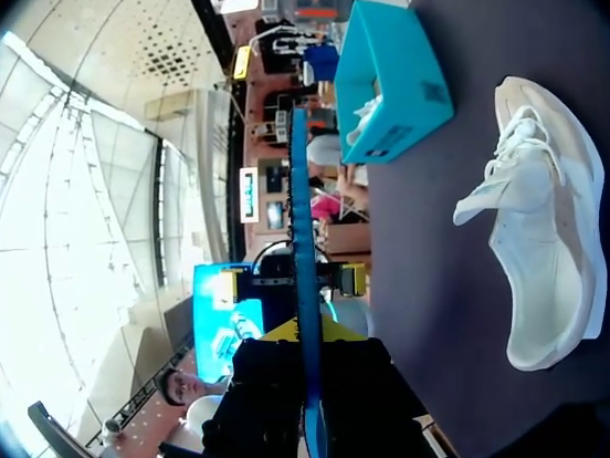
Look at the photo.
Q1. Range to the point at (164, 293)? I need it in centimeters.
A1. 553.8 centimeters.

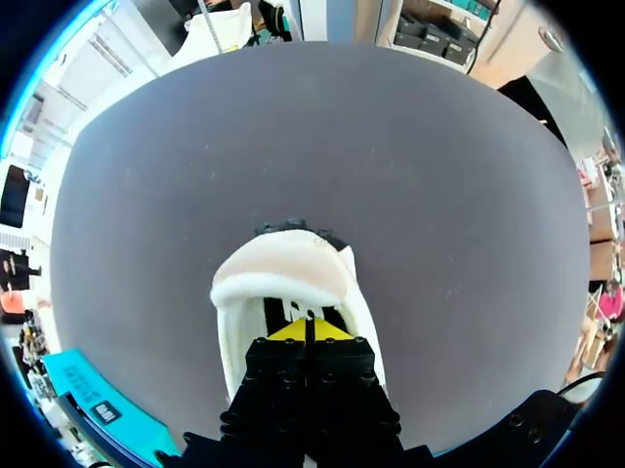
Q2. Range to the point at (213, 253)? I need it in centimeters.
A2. 18.9 centimeters.

